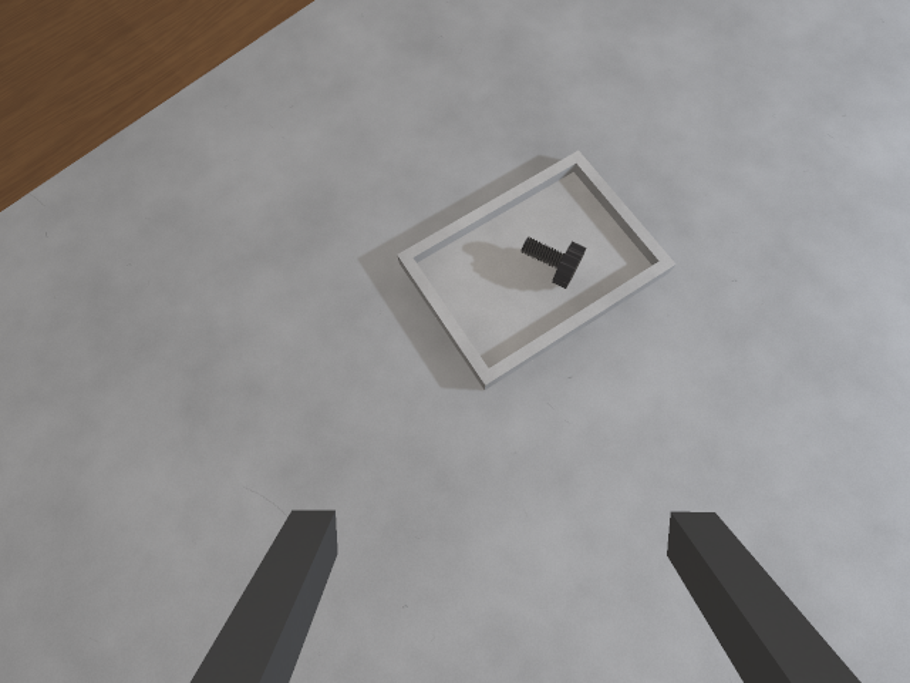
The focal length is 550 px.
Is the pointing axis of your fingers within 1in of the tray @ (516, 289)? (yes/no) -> no
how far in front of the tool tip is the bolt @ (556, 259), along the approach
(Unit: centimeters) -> 16cm
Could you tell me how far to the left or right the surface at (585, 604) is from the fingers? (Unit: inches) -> right 2in
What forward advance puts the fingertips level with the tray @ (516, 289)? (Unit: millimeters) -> 170mm
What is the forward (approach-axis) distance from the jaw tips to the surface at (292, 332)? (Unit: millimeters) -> 161mm
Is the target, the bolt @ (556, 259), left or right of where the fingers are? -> right
